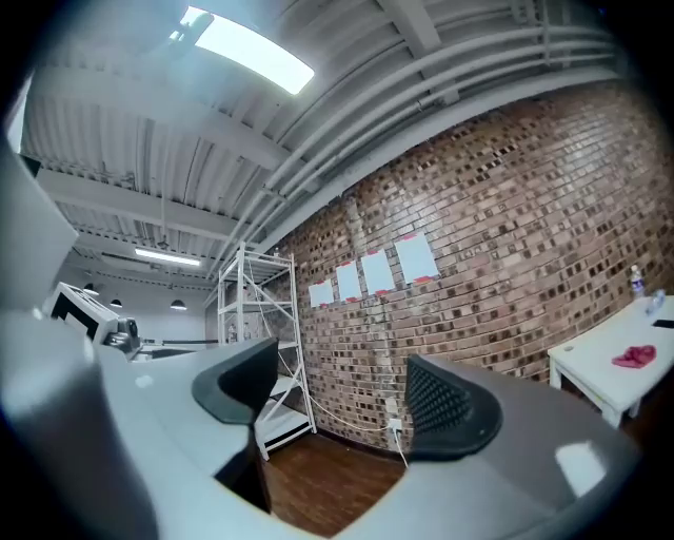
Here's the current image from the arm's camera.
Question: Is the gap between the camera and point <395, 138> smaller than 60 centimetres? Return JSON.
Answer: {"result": false}

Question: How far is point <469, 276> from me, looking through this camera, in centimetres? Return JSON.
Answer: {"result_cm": 75.2}

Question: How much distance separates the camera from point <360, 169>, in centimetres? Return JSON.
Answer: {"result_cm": 140.9}

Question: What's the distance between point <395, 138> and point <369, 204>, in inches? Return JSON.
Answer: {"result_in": 27.8}

